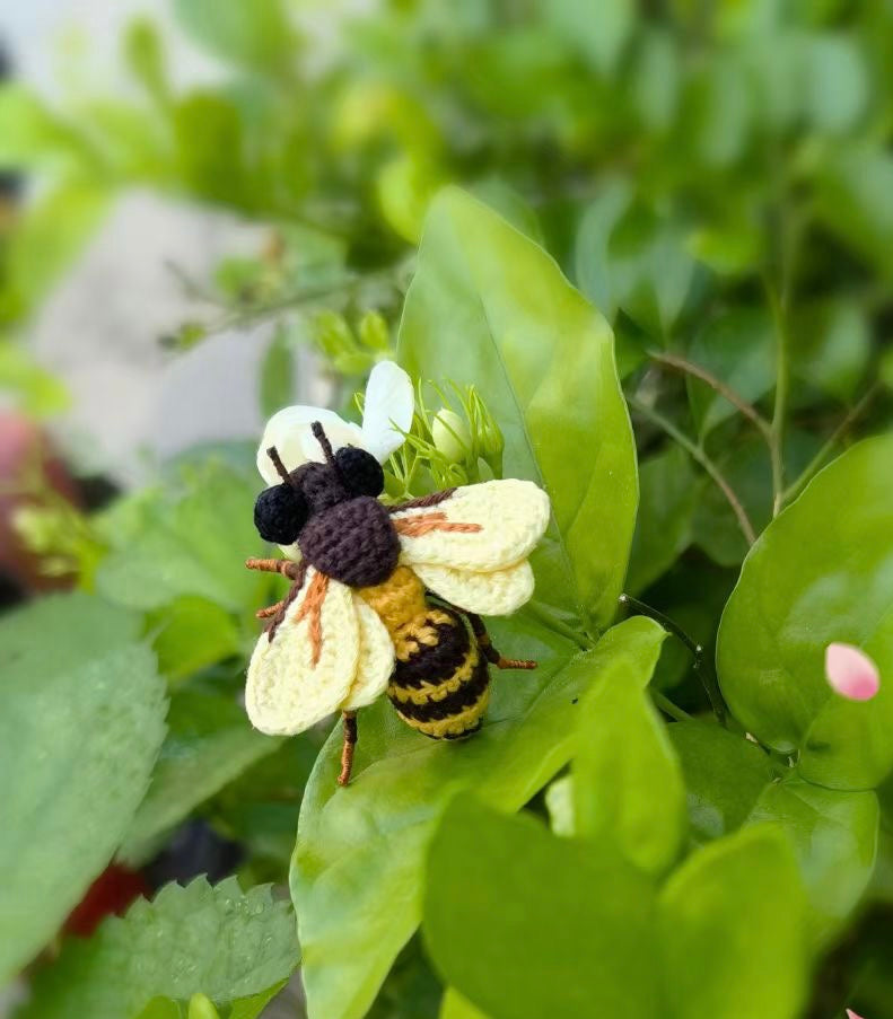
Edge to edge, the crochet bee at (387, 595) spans 0.057 m.
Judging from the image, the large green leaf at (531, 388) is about 0.081 m long.
